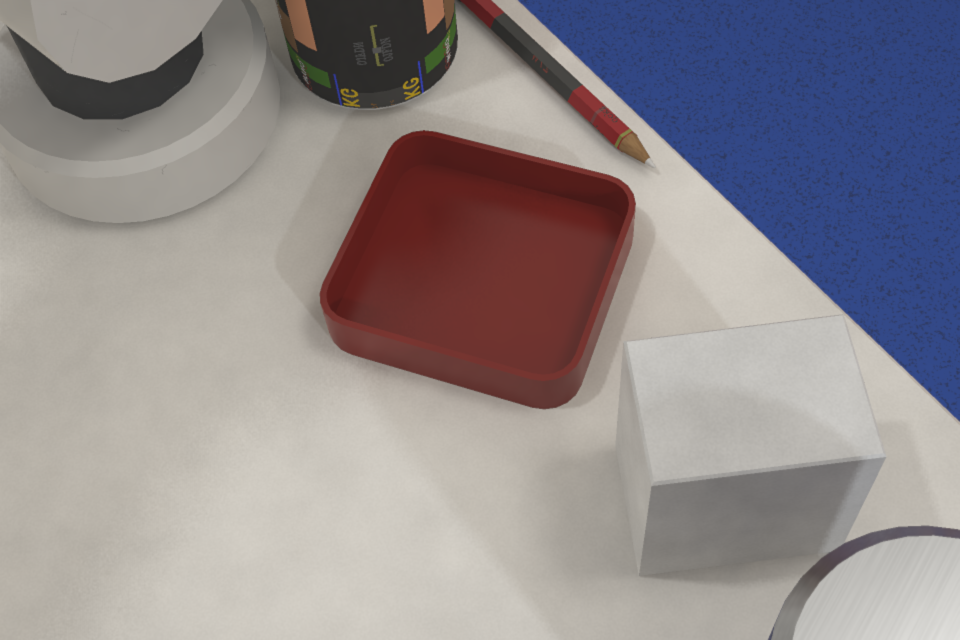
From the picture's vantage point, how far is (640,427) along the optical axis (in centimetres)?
35.1

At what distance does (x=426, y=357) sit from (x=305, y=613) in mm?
90

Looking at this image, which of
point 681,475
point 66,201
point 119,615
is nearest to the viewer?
point 681,475

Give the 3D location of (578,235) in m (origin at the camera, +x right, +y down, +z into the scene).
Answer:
(0.035, -0.030, 0.464)

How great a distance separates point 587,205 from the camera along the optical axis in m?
0.47

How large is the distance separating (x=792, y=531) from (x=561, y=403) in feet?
0.29

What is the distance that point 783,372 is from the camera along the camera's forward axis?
0.36 m

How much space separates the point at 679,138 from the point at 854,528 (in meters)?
0.93

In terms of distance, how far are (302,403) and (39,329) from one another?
10.0cm

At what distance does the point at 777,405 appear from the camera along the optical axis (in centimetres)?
35.2

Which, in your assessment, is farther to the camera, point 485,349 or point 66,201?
point 66,201

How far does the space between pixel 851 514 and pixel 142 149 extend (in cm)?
26.3

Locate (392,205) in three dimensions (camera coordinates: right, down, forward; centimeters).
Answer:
(-3.2, -4.2, 47.5)

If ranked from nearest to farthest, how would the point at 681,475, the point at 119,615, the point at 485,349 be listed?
1. the point at 681,475
2. the point at 119,615
3. the point at 485,349

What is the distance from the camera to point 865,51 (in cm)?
134.2

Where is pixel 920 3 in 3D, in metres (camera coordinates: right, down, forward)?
(0.462, -0.332, 1.372)

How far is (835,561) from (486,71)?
0.914 feet

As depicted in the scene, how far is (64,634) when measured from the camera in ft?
1.32

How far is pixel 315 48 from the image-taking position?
47.5 cm

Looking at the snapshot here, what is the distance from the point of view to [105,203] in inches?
18.36

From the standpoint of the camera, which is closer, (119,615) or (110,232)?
(119,615)

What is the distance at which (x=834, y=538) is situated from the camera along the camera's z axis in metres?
0.39

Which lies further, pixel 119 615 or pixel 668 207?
pixel 668 207
